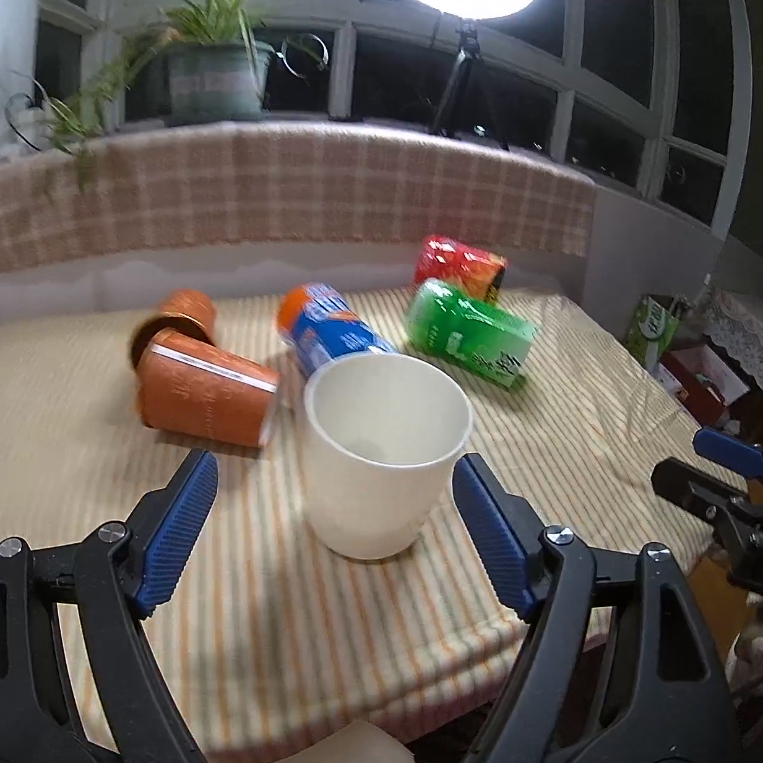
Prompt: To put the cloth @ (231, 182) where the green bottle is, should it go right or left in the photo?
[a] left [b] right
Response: [b]

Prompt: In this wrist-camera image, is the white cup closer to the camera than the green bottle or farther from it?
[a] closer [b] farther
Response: [a]

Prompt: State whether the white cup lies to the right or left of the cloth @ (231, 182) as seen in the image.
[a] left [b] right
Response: [b]

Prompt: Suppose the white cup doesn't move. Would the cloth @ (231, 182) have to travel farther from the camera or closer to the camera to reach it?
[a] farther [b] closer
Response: [b]

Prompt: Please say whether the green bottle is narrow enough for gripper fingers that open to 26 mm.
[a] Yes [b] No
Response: [b]

